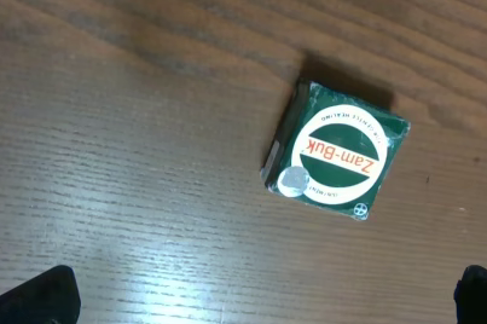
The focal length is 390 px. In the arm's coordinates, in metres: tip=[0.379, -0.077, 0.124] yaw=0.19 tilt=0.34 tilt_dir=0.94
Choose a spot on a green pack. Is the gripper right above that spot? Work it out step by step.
Green pack: pixel (340, 137)
Where the gripper would land: (202, 159)
Offset right in the image ≈ 0.070 m
Offset up in the image ≈ 0.015 m
Image right, in the arm's axes = (cos(yaw), sin(yaw)) = (cos(0.19), sin(0.19)) = (0.982, 0.189)
Image up, in the arm's axes = (-sin(yaw), cos(yaw)) = (-0.189, 0.982)
Move = offset right · image right + offset up · image up = 0.070 · (0.982, 0.189) + 0.015 · (-0.189, 0.982) = (0.066, 0.028) m
Target = tip + move = (0.379, -0.077) + (0.066, 0.028) = (0.445, -0.049) m
Length of the move = √(0.066² + 0.028²) = 0.072 m
Lined up (within 0.02 m)? 0.072 ≥ 0.02, so no
